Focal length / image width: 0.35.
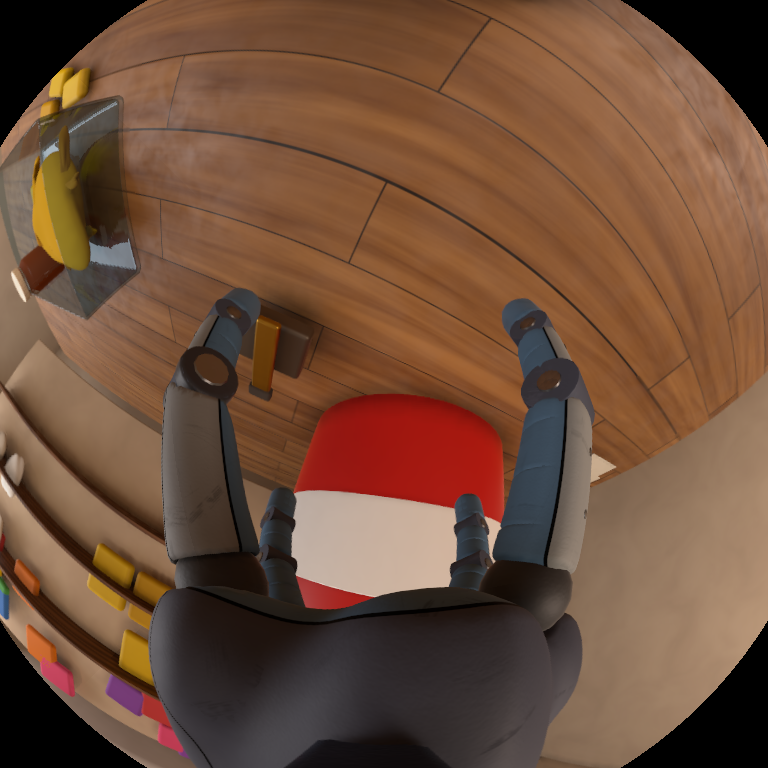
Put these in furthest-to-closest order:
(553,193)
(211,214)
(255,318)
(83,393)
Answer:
(83,393), (211,214), (553,193), (255,318)

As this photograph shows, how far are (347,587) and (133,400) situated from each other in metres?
1.015

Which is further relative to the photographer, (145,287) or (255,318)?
(145,287)

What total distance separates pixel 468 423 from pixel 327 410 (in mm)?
227

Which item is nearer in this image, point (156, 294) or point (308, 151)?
point (308, 151)

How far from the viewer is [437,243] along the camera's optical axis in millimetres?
215

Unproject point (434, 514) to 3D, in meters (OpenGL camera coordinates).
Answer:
(0.055, -0.142, -0.270)

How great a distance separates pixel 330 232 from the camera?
0.223 metres

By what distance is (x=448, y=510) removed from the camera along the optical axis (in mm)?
277

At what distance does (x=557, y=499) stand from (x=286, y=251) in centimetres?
28.8

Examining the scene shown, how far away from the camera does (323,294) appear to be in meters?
0.278

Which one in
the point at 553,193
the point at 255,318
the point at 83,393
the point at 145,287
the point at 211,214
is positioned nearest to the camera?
the point at 255,318

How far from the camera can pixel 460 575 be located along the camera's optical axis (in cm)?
9.8

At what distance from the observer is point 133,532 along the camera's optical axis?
2.203ft

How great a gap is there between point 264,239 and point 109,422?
4.590ft

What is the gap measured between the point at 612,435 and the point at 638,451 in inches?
5.56

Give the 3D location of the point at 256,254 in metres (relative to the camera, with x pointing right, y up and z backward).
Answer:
(-0.138, 0.140, -0.248)

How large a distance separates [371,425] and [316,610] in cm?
32.2

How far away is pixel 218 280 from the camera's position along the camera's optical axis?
280 millimetres

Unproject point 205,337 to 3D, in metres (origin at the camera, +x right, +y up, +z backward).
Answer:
(-0.052, 0.014, -0.067)

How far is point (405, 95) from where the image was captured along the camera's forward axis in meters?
0.119

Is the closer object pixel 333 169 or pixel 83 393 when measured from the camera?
pixel 333 169

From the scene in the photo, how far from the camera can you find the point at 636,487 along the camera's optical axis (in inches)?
47.77
